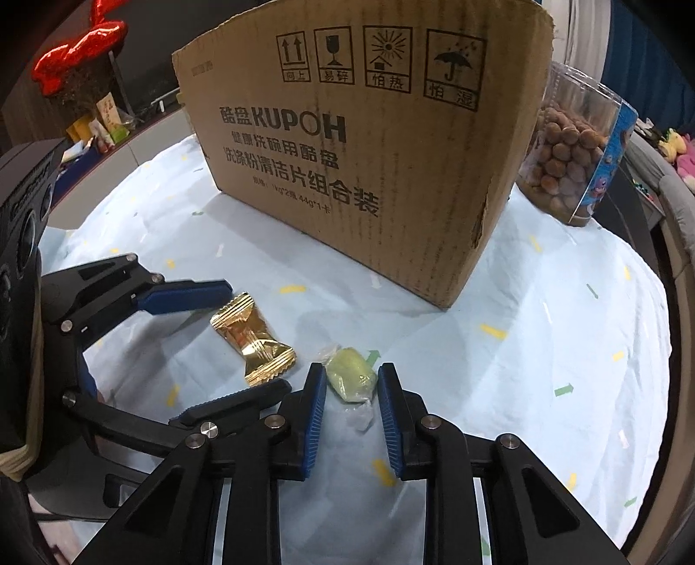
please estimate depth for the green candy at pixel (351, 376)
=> Approx. 0.119 meters
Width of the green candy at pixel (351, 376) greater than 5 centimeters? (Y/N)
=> N
